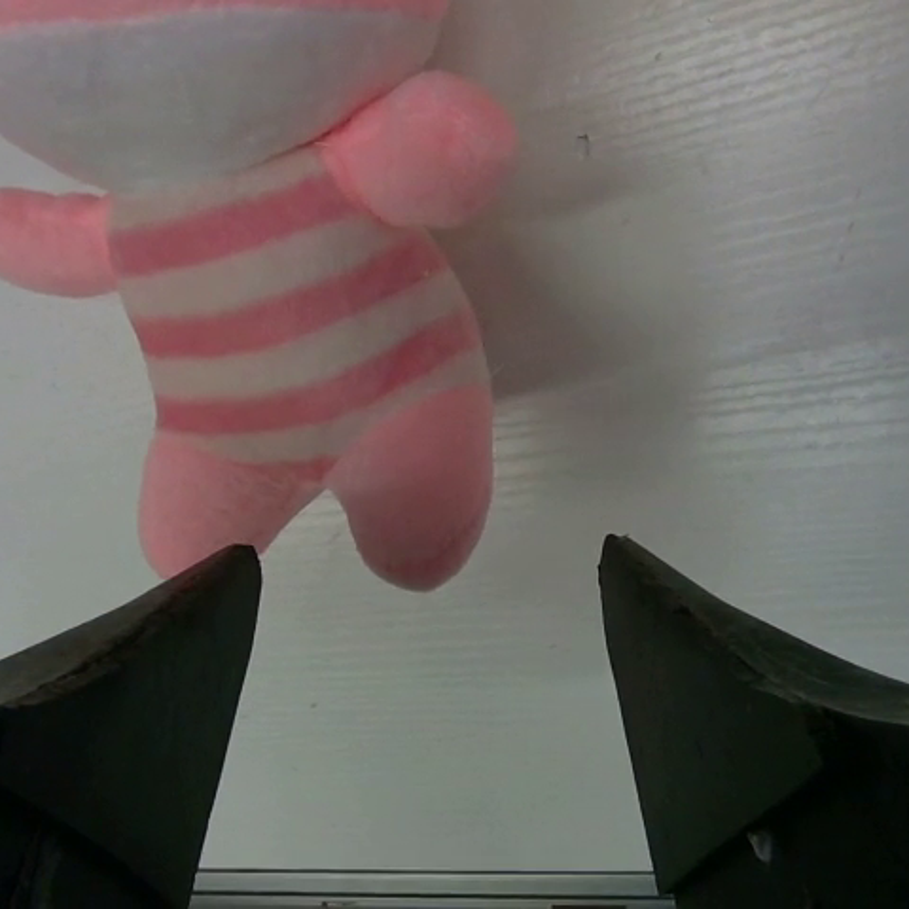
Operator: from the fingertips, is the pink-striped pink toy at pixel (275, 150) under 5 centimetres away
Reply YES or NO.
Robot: NO
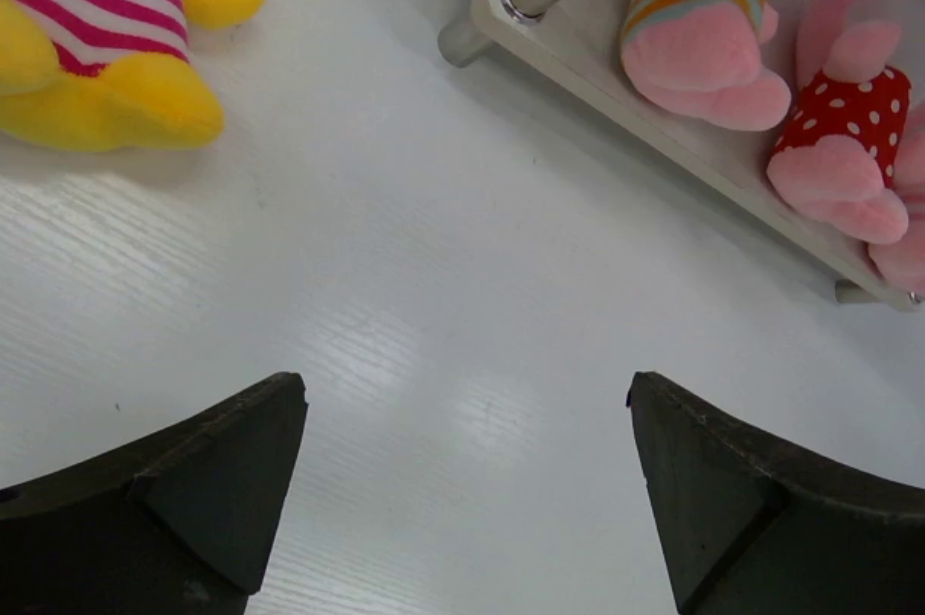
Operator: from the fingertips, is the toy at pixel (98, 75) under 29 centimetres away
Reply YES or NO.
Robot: YES
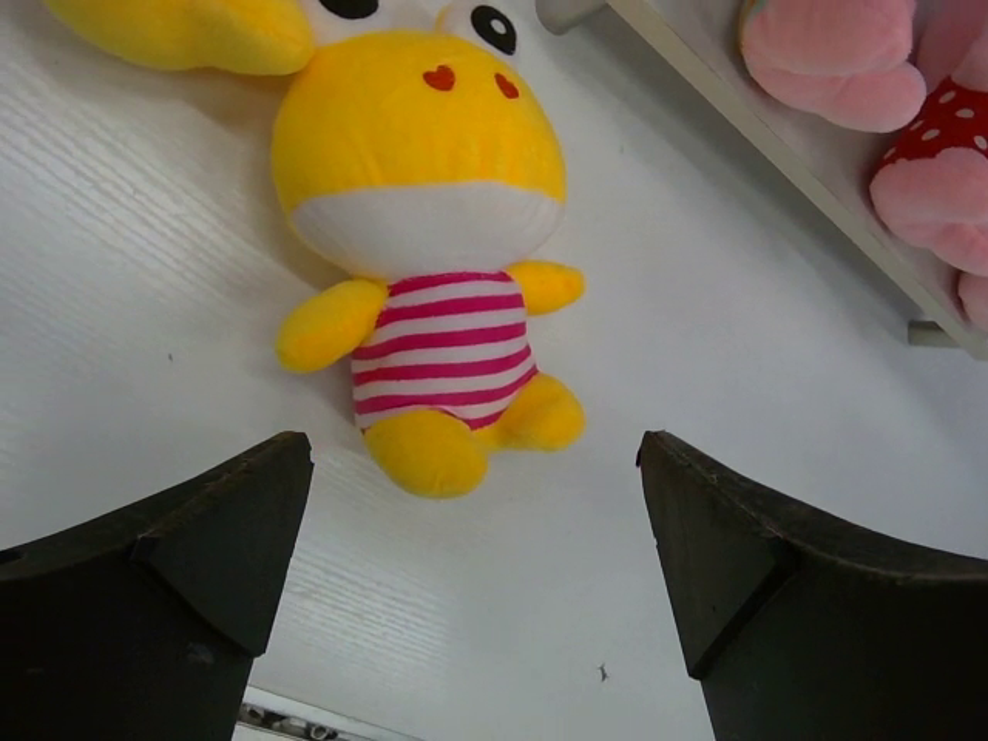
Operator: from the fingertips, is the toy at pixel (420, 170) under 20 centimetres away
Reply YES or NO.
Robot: YES
